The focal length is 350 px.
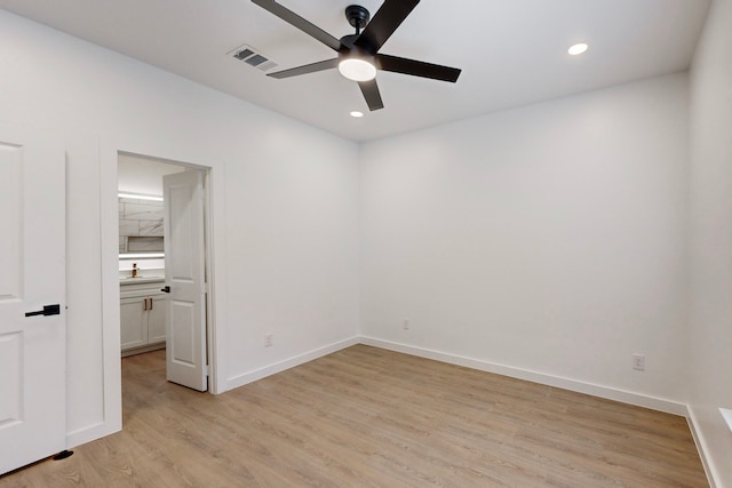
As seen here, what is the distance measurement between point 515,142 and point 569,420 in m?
2.68

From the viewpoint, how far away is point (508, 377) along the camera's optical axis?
12.2ft

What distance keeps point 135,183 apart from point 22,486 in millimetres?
4497

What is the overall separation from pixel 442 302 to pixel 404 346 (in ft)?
2.72

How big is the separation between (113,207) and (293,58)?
5.88 feet

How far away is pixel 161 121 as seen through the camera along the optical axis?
291 centimetres

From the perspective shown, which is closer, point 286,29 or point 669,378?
point 286,29

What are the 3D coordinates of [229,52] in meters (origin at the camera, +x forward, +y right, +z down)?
(2.64, -1.04, -1.46)

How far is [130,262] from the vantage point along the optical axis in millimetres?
5457

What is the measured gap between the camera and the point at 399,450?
240 cm

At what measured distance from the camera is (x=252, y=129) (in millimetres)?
3623

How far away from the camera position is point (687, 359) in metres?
2.84

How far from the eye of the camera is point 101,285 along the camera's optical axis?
256 centimetres

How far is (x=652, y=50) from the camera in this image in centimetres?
262

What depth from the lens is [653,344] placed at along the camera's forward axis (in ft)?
9.91

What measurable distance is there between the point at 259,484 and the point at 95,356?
5.07 feet

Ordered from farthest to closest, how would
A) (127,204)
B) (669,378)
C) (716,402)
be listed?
1. (127,204)
2. (669,378)
3. (716,402)

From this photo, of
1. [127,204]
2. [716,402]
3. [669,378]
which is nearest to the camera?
[716,402]

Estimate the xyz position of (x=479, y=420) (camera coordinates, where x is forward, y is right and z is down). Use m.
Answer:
(2.82, 0.92, 1.43)

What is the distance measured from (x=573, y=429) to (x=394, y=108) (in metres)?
3.32

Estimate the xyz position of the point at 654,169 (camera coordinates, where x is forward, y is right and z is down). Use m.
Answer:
(3.01, 2.49, -0.64)

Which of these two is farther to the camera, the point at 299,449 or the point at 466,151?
the point at 466,151

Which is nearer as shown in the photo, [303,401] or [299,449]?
[299,449]
